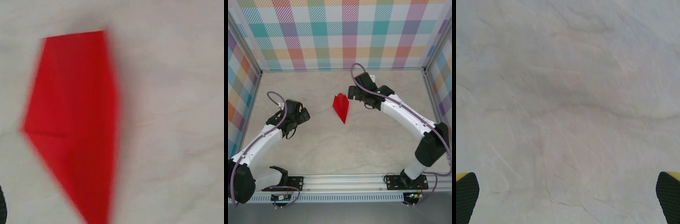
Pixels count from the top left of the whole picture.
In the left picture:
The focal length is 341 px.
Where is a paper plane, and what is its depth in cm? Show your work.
Pixel: (76, 126)
Edge pixels: (30, 140), (118, 140)
Apparent size = 118 - 30 = 88 px
True size ≈ 8.1 cm
Depth = focal length * true size / apparent size = 341 * 8.1 / 88 = 31.4 cm
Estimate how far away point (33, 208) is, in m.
0.309
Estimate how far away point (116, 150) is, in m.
0.310
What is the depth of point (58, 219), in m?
0.303
